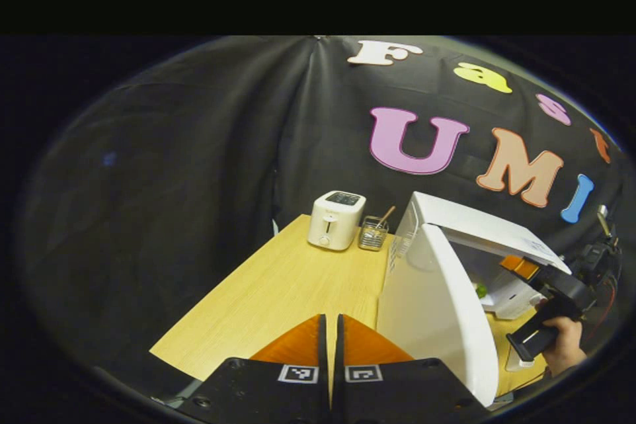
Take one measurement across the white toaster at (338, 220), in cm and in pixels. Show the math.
Actual span ≈ 13.0 cm
Opposite edges: (311, 214), (358, 225)
Span in pixels = √((358 − 311)² + (225 − 214)²) = 48 px
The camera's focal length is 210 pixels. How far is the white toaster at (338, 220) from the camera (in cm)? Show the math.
Distance = focal length × actual span / span in pixels = 210 × 13.0 / 48 = 56.9 cm
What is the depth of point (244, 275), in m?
0.428
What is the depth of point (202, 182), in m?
0.449
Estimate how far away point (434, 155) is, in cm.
56.7
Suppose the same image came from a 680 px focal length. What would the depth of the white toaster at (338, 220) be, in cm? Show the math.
Distance = focal length × actual span / span in pixels = 680 × 13.0 / 48 = 184.2 cm
